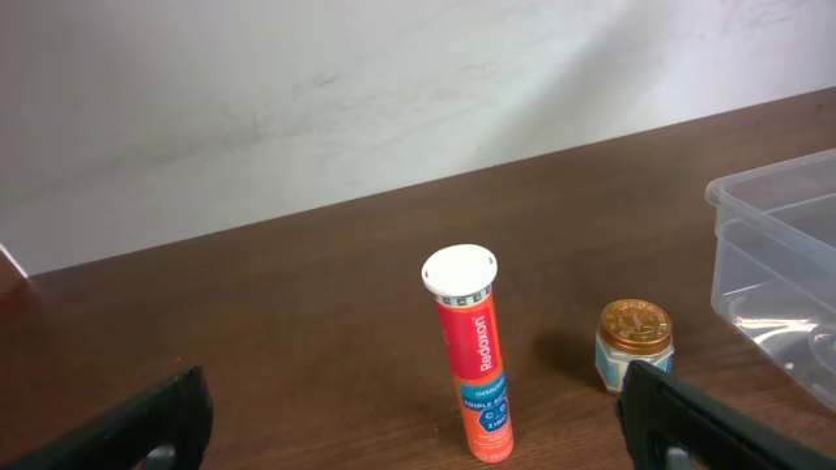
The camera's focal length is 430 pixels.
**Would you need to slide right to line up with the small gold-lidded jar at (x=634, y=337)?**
Yes.

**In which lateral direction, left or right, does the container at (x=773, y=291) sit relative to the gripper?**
Right.

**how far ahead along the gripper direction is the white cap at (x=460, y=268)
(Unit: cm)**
8.7 centimetres.

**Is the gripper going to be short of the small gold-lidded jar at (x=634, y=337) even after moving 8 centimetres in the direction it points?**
Yes.

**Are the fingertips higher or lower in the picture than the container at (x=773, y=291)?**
Lower.

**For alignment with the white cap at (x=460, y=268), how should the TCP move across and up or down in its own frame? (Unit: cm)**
Right: 1.8 centimetres; down: 2.1 centimetres.

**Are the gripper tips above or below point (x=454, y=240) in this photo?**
Below.

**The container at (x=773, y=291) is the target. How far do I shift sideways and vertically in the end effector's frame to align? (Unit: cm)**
Right: 21.4 centimetres; down: 7.0 centimetres.

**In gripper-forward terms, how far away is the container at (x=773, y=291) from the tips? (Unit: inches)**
5.6 inches.

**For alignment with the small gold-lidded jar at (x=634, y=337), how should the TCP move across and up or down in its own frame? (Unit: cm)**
Right: 12.2 centimetres; down: 8.6 centimetres.

